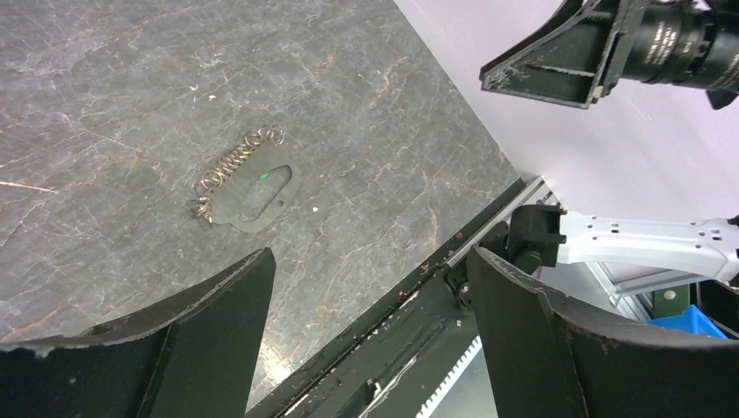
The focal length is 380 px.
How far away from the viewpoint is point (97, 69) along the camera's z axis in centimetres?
43.8

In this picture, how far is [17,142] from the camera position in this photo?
371mm

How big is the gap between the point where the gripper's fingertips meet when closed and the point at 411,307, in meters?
0.400

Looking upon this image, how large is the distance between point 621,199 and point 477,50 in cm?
42.3

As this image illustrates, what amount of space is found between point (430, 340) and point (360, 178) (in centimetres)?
25.4

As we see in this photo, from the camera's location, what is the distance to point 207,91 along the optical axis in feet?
1.643

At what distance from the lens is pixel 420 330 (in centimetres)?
52.0

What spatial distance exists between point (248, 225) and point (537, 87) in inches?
13.58

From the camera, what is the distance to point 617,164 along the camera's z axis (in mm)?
715

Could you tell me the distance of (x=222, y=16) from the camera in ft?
1.847

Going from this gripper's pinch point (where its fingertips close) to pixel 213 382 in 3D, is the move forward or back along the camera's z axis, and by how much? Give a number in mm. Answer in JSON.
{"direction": "back", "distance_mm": 57}

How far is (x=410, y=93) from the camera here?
0.718 meters

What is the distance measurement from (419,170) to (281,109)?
247 millimetres

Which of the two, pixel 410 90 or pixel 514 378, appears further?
pixel 410 90

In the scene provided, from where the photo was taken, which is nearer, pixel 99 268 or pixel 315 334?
pixel 99 268

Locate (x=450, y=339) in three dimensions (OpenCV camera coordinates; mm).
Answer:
(108, 185, 535)

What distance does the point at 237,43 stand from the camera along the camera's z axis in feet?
1.825

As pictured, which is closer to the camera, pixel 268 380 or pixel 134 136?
pixel 268 380

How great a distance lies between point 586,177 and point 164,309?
0.833 m

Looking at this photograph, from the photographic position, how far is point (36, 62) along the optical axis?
1.339 ft

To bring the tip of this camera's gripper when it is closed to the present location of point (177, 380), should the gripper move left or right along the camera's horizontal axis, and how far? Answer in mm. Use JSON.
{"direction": "left", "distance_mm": 39}

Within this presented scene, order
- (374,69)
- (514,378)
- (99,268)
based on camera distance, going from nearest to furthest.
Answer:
1. (514,378)
2. (99,268)
3. (374,69)

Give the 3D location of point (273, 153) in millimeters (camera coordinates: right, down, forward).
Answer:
(-140, -77, 514)

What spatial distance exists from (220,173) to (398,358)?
326mm

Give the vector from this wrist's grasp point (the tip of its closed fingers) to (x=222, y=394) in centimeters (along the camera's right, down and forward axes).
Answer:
(-3.9, 3.0, -5.1)

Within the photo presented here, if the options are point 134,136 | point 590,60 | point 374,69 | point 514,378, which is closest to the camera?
point 514,378

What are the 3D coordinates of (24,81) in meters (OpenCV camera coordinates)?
(-0.372, -0.136, 0.396)
